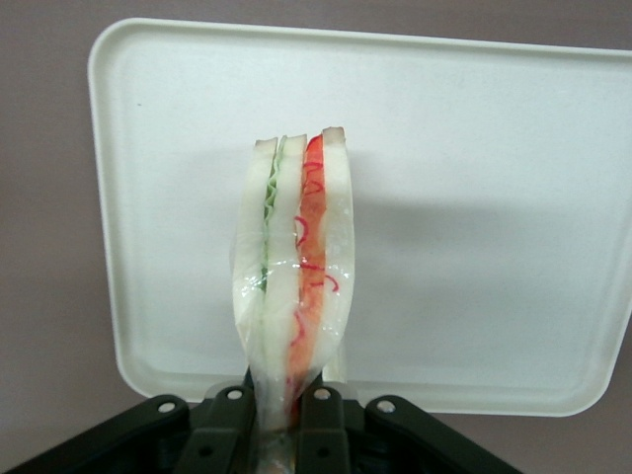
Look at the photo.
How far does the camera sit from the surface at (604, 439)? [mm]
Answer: 325 millimeters
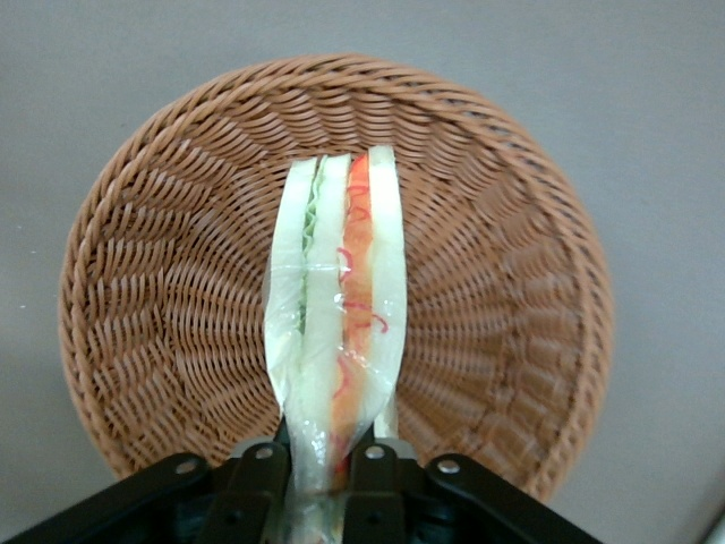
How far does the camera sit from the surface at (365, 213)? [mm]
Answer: 164 millimeters
